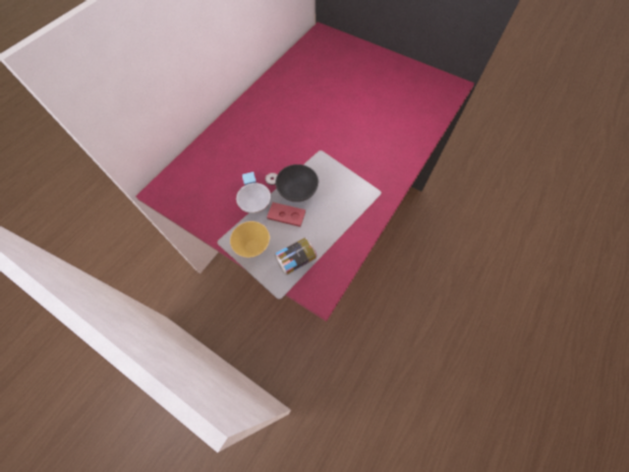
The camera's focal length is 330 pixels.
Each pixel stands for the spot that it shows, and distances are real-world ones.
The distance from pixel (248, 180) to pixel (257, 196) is 60 millimeters.
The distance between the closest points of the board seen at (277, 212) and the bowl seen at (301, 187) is 15 millimeters.
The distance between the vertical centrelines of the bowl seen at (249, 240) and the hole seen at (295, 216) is 167 millimeters.
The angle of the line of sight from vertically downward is 26 degrees.
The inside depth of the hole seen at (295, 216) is 8 millimeters.
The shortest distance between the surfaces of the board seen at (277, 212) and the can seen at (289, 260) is 63 millimeters.
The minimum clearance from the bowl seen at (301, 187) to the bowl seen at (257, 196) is 25 millimeters.
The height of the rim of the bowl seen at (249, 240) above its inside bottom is 58 millimeters.
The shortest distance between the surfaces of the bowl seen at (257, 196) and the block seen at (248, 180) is 13 millimeters.
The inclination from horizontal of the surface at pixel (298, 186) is 2 degrees.
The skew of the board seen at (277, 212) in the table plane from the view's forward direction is 74 degrees.
